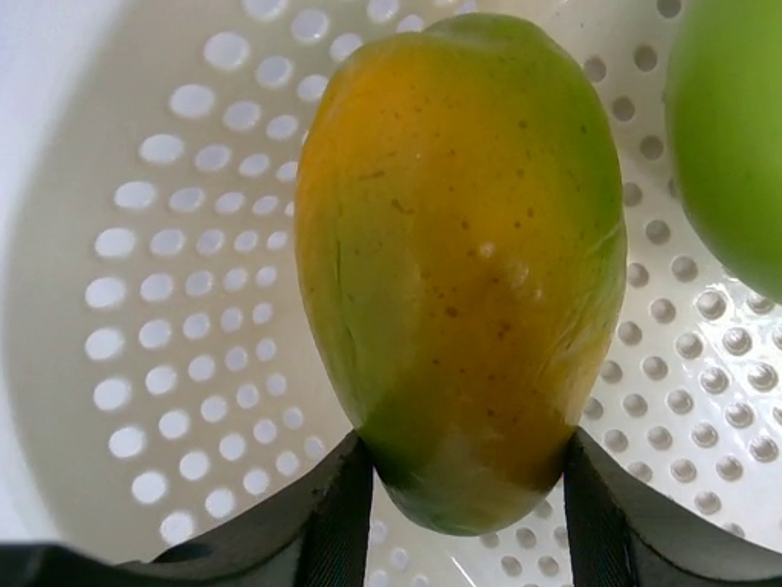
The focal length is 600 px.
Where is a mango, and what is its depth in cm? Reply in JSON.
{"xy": [462, 245], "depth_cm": 9.4}
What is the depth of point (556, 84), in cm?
9.8
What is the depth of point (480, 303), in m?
0.098
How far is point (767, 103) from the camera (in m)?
0.086
